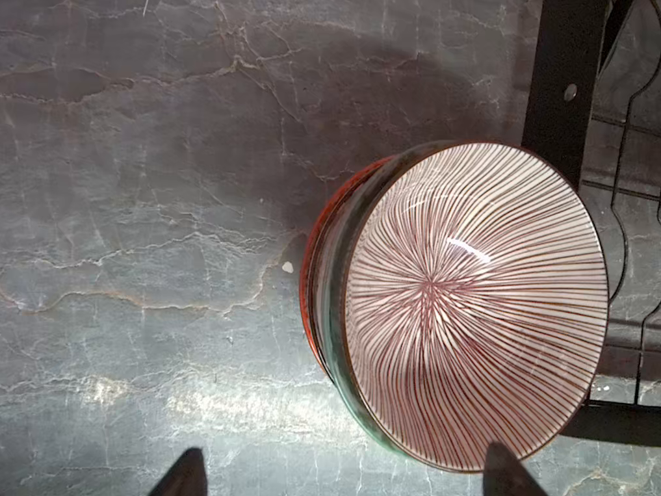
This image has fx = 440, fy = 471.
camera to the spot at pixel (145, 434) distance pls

roughly 24.0 cm

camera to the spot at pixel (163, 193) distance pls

roughly 23.2 cm

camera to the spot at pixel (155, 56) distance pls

roughly 22.6 cm

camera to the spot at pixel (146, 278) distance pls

roughly 23.4 cm

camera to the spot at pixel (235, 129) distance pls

roughly 23.7 cm

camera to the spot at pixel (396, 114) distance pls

roughly 25.4 cm

